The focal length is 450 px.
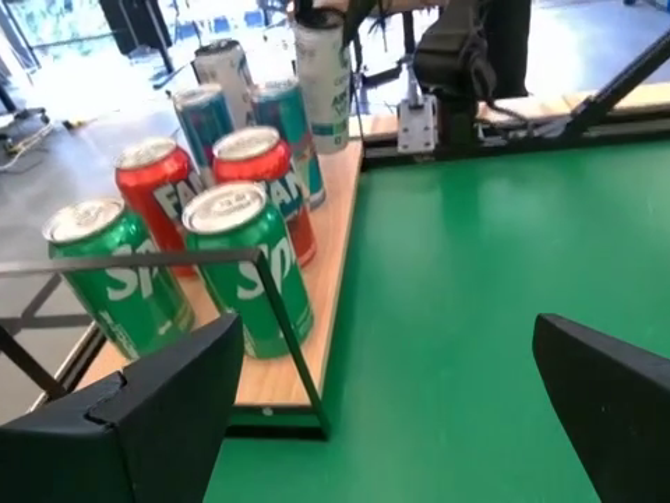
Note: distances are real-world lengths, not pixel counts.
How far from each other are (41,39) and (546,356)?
5183mm

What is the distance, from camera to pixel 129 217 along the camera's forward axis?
312mm

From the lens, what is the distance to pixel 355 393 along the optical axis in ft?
1.173

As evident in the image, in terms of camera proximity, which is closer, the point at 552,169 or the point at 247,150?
the point at 247,150

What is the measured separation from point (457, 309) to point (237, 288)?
0.685 ft

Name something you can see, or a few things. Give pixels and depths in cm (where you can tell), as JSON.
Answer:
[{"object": "thin black rail", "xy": [106, 266], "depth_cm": 23.7}, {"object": "Sprite can", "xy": [249, 270]}]

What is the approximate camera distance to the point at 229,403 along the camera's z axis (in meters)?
0.098

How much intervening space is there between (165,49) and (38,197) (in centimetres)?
191.6

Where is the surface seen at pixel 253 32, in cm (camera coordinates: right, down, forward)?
(-67.7, -181.8, 378.0)

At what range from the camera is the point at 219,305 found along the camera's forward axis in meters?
0.304

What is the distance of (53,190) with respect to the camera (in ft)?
8.853

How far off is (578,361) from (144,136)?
3.419m

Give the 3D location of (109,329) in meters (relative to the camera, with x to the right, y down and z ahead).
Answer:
(-0.163, 0.056, 0.330)

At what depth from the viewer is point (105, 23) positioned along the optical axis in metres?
3.996

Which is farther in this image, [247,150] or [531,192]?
[531,192]

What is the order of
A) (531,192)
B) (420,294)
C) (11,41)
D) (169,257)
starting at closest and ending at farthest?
1. (169,257)
2. (420,294)
3. (531,192)
4. (11,41)

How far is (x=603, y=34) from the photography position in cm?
299.3

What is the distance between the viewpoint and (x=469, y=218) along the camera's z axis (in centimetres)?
49.6
